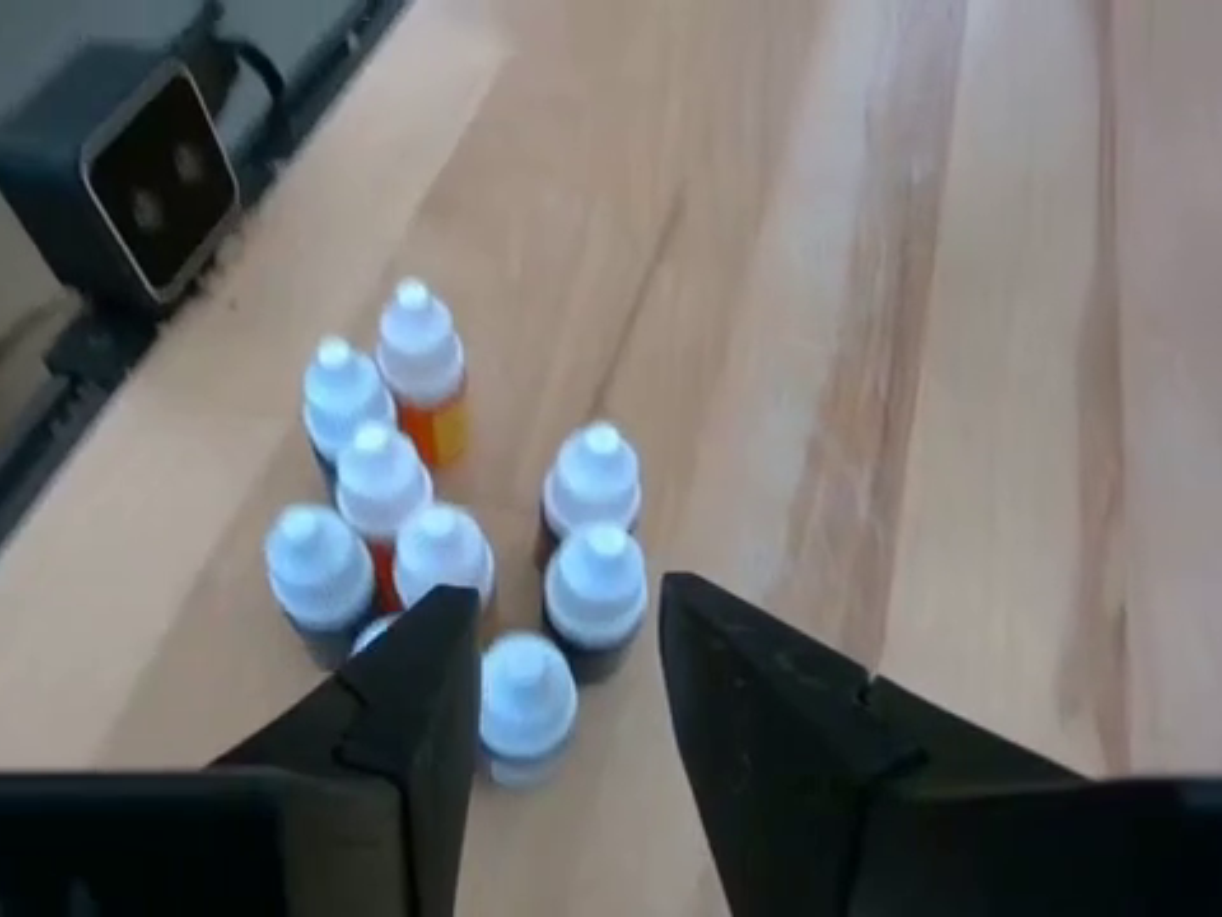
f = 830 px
**Question:** A lid slides in horizontally and hides the white cap at <322, 571> only after hiding the small white-capped bottle at <530, 691>. From which side of the image does it enter: right or left?
[1] right
[2] left
**Answer:** 1

**Question:** Is a leftward move in the image the correct choice for getting from the white cap at <322, 571> to the small white-capped bottle at <530, 691>?
[1] yes
[2] no
**Answer:** 2

